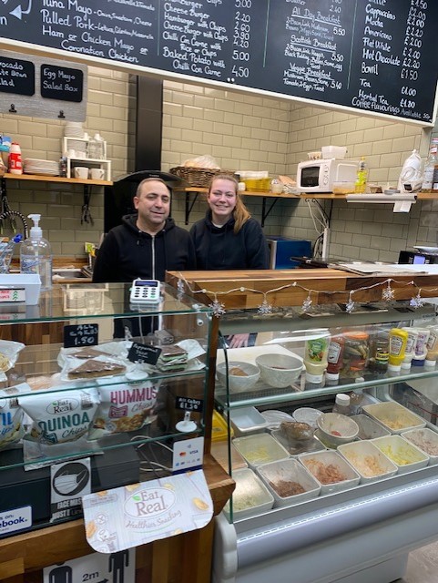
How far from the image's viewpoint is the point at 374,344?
5.52 feet

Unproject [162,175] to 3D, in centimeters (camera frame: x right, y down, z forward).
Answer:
(-54, -111, 418)

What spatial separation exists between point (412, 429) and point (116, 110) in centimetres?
410

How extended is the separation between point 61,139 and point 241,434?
3.75 metres

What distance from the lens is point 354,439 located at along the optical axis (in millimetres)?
1757

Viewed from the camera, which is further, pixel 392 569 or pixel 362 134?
pixel 362 134

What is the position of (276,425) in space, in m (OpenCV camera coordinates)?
(0.23, 0.54, 1.75)

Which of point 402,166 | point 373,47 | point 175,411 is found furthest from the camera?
point 402,166

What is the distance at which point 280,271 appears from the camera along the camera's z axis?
1.62m

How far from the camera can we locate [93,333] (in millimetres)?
1074

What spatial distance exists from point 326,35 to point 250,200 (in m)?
2.56

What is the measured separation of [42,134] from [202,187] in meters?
1.63

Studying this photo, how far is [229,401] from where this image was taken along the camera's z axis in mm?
1327

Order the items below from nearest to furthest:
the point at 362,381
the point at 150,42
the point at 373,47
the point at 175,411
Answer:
the point at 175,411
the point at 362,381
the point at 150,42
the point at 373,47

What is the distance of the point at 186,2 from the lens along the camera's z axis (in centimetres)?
244

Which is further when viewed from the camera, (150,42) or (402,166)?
(402,166)

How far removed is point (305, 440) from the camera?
1.69 meters

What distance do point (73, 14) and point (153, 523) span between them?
2.35 metres

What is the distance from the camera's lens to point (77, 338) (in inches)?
41.8

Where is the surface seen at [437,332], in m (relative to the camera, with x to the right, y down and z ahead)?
(0.89, 0.16, 1.77)

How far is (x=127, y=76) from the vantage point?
4.52 meters

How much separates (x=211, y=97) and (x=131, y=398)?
180 inches

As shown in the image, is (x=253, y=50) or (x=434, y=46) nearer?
(x=253, y=50)
